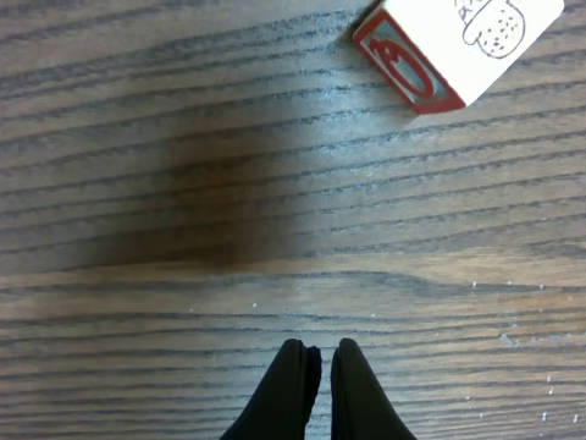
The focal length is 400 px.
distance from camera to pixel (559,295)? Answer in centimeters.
Approx. 13.0 centimeters.
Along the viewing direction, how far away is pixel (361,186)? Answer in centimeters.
Approx. 11.8 centimeters.
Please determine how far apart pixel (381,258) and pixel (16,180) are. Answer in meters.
Approx. 0.106 meters.
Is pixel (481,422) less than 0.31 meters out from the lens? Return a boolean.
True
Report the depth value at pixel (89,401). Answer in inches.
Approx. 4.9 inches.
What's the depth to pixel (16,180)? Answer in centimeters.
Approx. 11.2 centimeters.
